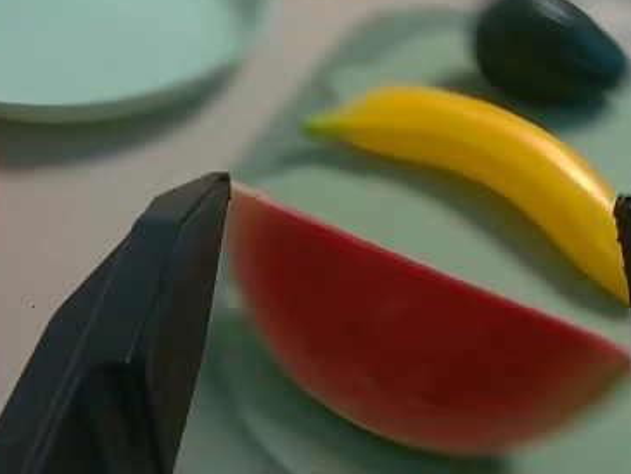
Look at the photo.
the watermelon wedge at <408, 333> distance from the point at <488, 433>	3.7 cm
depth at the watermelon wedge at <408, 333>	19.1 cm
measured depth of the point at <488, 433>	19.6 cm
